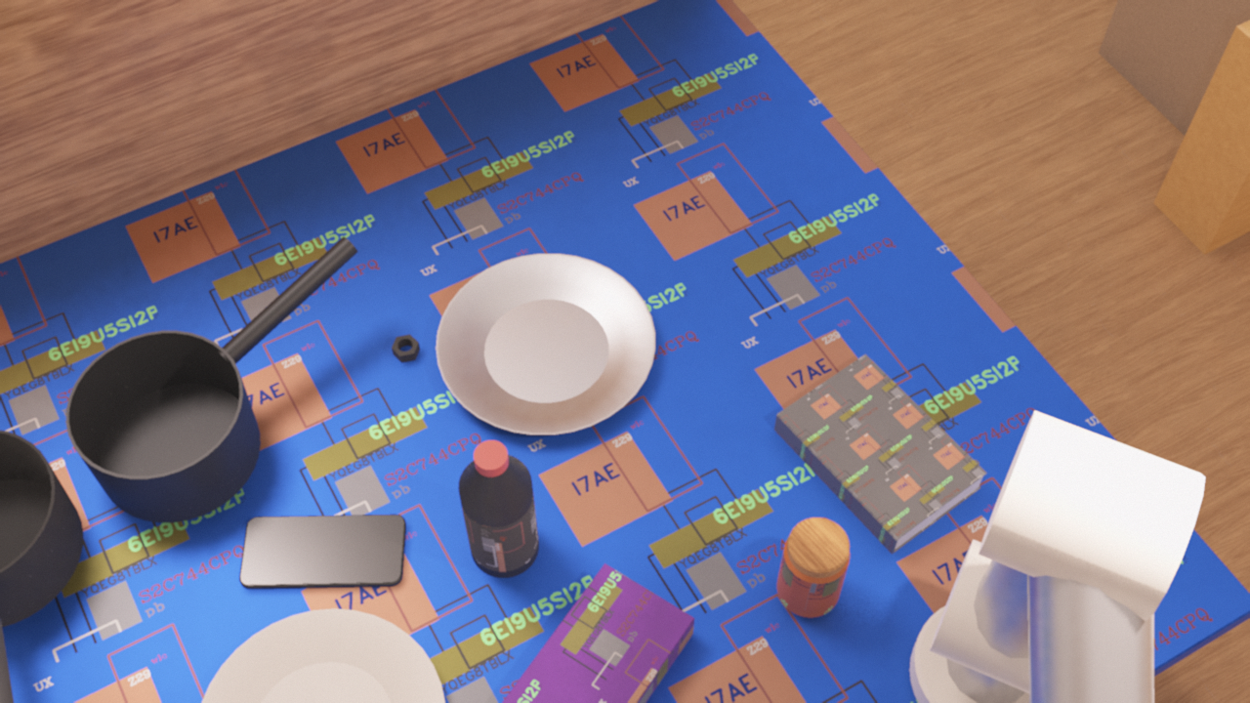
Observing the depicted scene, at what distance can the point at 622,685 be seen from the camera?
1.318m

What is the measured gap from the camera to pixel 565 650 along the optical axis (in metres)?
1.337

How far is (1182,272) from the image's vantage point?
2.436 m

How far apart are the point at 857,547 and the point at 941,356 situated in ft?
0.821

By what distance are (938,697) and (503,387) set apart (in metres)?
0.541

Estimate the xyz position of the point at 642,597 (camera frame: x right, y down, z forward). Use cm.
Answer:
(1.6, 23.0, 136.6)

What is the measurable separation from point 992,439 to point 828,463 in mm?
185

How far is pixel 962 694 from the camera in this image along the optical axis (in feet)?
4.318

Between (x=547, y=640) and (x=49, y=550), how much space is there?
473 millimetres

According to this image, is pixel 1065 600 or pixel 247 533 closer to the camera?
pixel 1065 600

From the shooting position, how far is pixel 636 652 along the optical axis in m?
1.336

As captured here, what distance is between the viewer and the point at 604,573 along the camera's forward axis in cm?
138.0

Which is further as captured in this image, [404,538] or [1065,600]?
[404,538]

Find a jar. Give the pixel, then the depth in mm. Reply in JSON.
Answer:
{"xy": [813, 567], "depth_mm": 1313}

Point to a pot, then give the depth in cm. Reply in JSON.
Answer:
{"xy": [179, 411], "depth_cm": 151.9}

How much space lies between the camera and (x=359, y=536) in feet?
4.706

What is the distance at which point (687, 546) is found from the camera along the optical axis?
1.437 meters

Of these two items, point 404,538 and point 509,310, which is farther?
point 509,310

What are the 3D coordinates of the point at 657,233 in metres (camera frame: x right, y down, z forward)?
(0.037, -0.133, 1.655)
